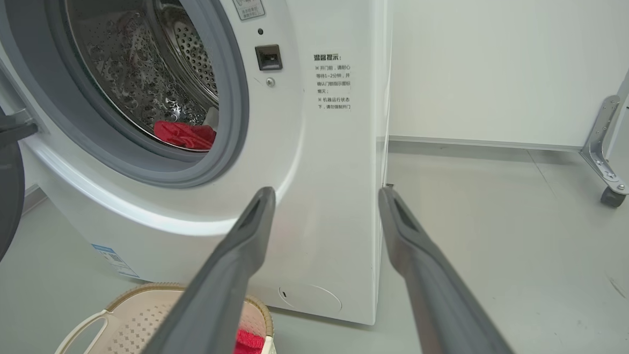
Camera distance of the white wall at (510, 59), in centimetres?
Close to 60.8 cm.
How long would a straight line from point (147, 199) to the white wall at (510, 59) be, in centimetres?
Approximately 81.2 cm.
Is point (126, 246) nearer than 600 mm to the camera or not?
yes
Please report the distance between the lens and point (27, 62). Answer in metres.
0.291 m, roughly.
